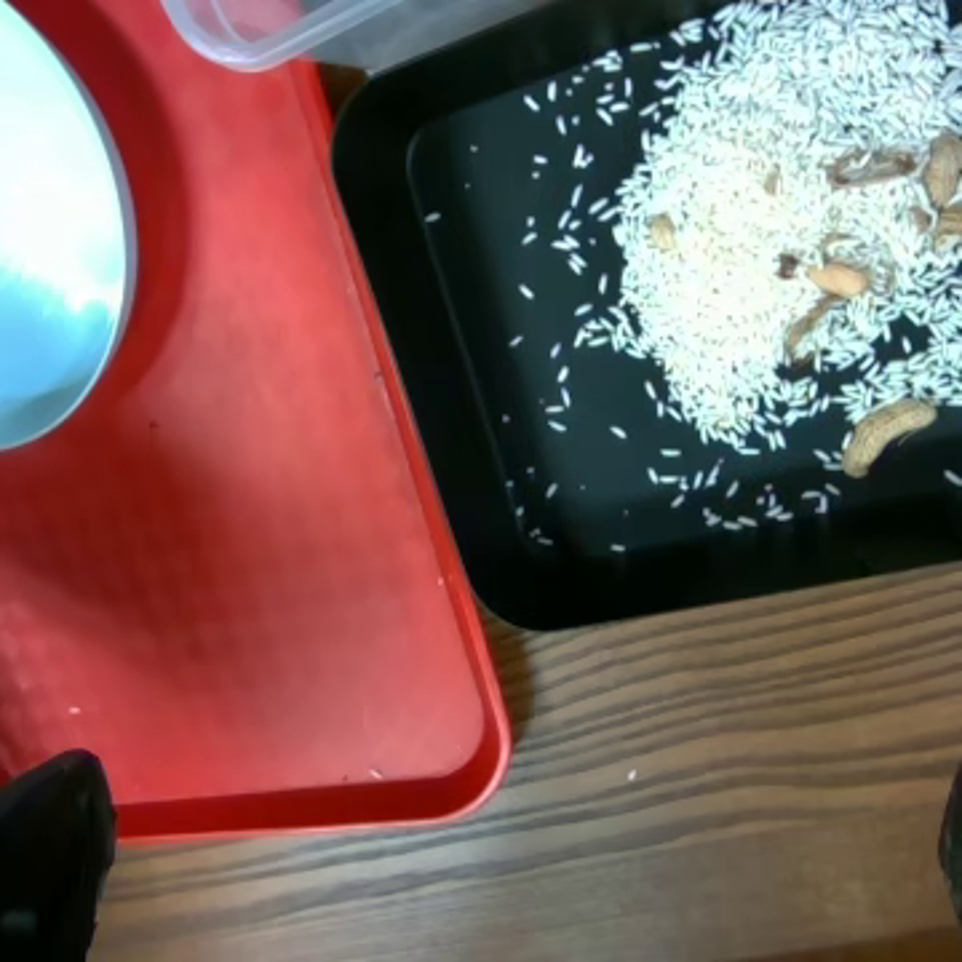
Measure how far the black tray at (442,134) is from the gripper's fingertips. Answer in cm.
25.2

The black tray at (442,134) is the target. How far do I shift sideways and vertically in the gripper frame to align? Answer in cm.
left: 3.0, then up: 5.6

